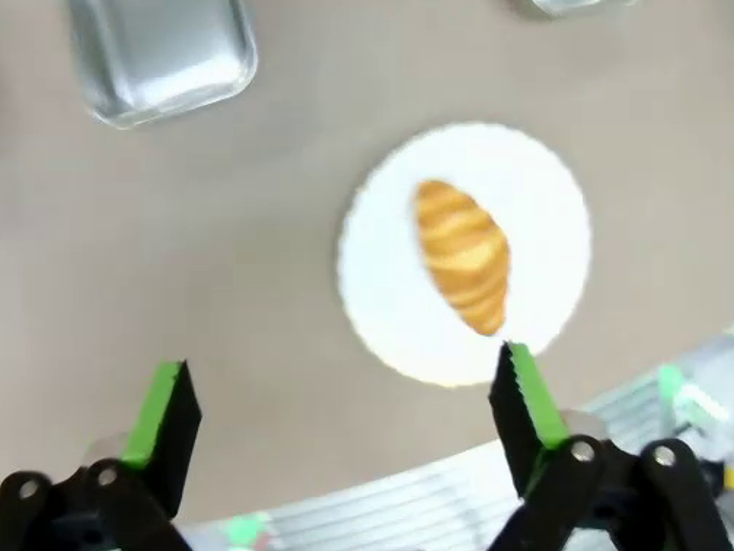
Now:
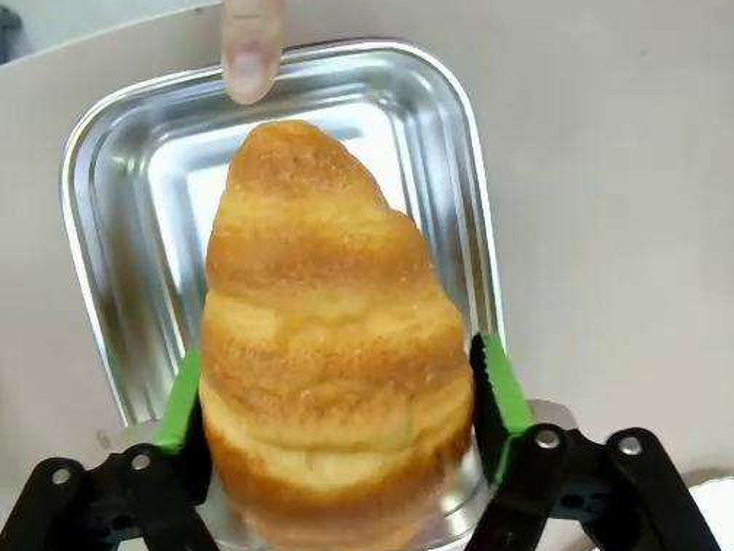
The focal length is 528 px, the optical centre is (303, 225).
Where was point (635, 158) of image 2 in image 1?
out of view
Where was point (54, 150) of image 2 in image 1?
out of view
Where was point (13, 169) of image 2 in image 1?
out of view
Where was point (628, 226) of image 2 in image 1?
out of view
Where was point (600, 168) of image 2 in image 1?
out of view
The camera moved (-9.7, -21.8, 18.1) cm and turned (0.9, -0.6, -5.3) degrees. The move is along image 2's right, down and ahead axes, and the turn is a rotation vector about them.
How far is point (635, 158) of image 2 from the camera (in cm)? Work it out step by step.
In image 1: out of view, so can't triangulate
Estimated depth: about 20.8 cm
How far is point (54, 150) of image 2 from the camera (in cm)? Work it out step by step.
In image 1: out of view, so can't triangulate
Estimated depth: about 20.2 cm
